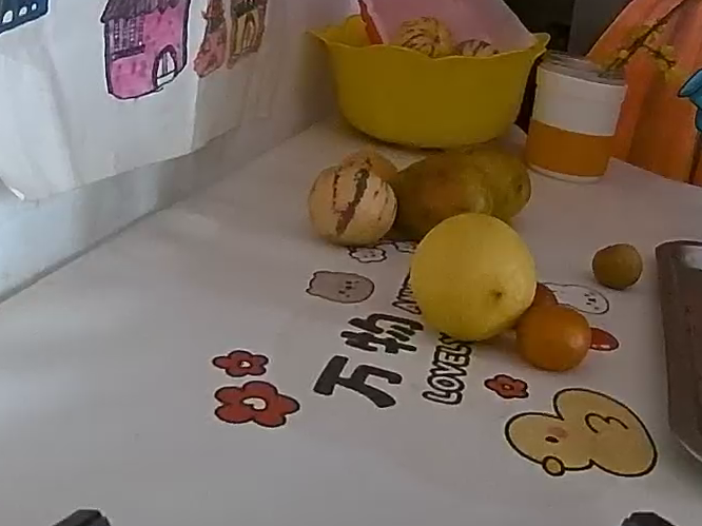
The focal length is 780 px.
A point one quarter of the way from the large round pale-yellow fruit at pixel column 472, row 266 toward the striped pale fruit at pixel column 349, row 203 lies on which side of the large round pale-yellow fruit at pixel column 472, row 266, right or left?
left
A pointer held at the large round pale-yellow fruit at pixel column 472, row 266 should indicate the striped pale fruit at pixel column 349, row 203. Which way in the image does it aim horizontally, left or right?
left
